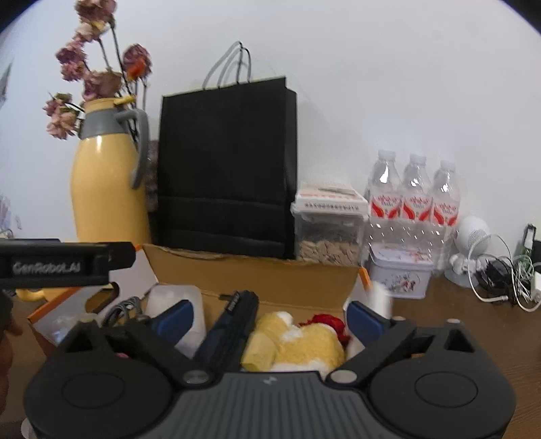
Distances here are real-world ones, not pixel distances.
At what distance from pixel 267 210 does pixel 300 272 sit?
0.125 metres

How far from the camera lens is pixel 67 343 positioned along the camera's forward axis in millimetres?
60

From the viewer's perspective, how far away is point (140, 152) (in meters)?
0.317

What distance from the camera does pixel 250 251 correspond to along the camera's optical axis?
0.426 metres

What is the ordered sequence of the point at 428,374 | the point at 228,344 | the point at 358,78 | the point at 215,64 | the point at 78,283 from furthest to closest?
the point at 215,64, the point at 358,78, the point at 228,344, the point at 78,283, the point at 428,374

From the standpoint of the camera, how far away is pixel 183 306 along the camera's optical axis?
12.1cm

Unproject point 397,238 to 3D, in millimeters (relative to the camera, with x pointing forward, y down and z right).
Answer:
(417, -10, 229)

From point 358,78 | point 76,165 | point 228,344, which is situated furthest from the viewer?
point 358,78

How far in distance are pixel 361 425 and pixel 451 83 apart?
0.574 metres

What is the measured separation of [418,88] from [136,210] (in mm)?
563

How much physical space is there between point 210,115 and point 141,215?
20.6 cm

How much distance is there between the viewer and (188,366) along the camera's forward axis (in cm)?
6.0

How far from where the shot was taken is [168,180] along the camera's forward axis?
437 mm

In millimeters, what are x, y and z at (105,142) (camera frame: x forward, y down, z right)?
(304, -157, -256)

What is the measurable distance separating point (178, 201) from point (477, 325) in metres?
0.554

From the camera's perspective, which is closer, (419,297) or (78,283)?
(78,283)

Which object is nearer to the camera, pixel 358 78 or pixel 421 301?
pixel 421 301

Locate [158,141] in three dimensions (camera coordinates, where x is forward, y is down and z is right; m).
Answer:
(0.419, -0.195, -0.215)

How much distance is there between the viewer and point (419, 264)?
339 millimetres

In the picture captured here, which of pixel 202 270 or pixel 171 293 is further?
pixel 202 270

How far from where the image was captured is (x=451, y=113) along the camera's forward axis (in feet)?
1.154

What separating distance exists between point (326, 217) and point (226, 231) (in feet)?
0.585

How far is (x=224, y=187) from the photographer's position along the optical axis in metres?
0.410
